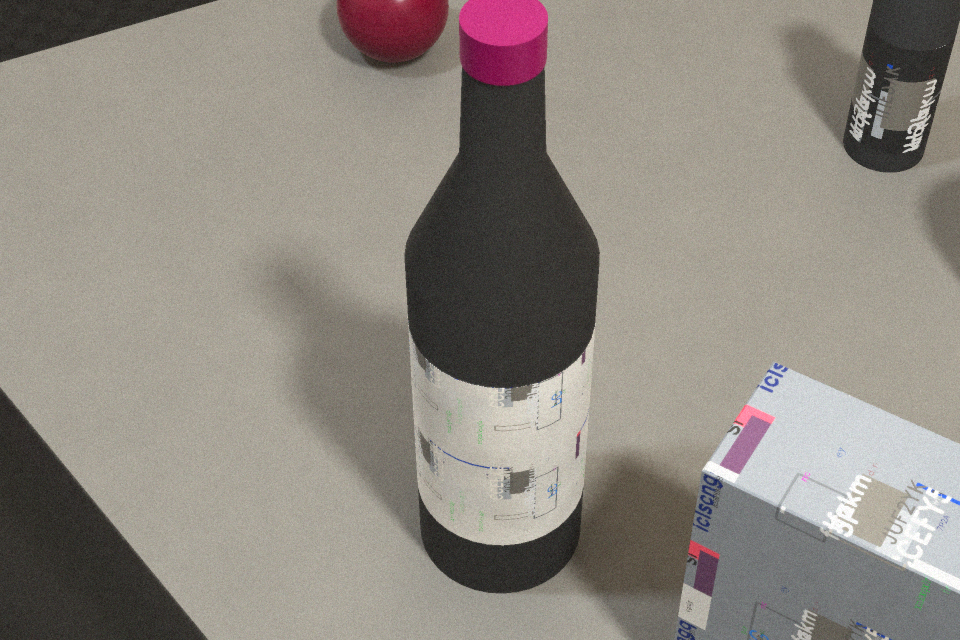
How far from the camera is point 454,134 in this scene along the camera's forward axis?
0.955 meters

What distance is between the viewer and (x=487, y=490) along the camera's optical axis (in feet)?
2.258

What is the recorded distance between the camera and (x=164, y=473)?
31.28 inches

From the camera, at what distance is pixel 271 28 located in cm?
102.0

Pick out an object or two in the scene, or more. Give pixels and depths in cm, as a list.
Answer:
- bottle (501, 323): 60.8 cm

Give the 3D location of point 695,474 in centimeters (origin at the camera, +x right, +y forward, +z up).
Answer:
(10.5, 79.2, -7.5)

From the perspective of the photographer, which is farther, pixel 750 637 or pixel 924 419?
pixel 924 419

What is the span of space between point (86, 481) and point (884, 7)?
0.477 metres

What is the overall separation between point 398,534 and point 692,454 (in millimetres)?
150

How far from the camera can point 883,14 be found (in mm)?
862

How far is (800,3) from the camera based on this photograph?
1.034m

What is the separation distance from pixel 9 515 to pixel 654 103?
0.667 meters

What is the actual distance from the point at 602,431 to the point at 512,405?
0.174 m

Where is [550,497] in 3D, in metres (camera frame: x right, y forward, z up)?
(0.030, 0.702, -0.076)

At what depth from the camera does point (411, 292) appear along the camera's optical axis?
629mm

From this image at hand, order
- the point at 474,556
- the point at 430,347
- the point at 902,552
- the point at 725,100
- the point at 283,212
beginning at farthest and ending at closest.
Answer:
the point at 725,100, the point at 283,212, the point at 474,556, the point at 430,347, the point at 902,552

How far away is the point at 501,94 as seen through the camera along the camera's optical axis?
554 millimetres

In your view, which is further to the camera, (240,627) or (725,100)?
(725,100)
